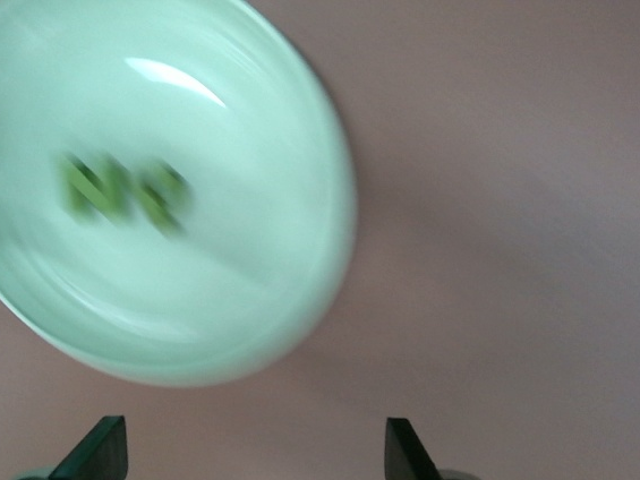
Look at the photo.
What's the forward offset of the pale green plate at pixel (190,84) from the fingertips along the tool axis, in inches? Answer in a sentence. Counting only the direction the gripper points, the pale green plate at pixel (190,84) is ahead of the jaw tips by 2.1 inches.
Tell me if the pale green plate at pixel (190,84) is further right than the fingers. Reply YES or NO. NO
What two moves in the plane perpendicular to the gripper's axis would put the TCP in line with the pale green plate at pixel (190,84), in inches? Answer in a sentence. The gripper should go 1.3 inches to the left and 5.8 inches up.
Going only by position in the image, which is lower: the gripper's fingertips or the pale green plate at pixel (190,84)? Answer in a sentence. The gripper's fingertips are lower in the image.
